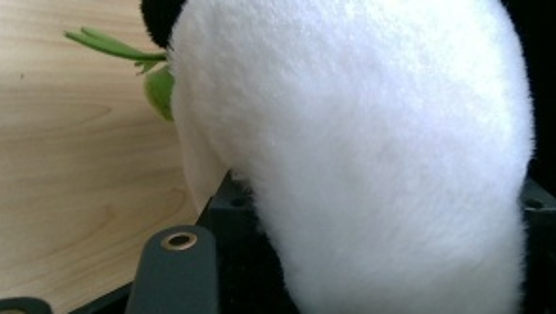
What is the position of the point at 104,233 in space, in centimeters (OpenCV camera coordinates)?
(-8.2, 3.7, 20.6)

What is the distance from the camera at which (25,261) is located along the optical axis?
18.1 centimetres

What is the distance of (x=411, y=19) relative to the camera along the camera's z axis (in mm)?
75

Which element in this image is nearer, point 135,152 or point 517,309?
point 517,309

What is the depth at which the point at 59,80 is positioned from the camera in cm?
24.3

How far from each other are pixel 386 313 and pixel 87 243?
16.5 cm

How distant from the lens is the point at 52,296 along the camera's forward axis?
0.587 ft

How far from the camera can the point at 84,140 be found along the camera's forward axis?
0.230 meters

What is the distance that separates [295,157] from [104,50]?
0.766ft

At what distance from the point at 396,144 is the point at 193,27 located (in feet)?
0.163

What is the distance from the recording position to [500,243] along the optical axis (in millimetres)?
72

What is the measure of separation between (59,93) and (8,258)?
9.6cm

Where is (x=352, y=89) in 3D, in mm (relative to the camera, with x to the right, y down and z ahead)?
(14, -12, 75)

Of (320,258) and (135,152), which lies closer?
(320,258)

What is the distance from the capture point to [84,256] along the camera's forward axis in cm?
19.5

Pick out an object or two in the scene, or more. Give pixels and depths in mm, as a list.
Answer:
- green leaf sprig (112, 46): 278 mm
- panda (369, 146): 74 mm

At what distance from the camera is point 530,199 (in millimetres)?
76
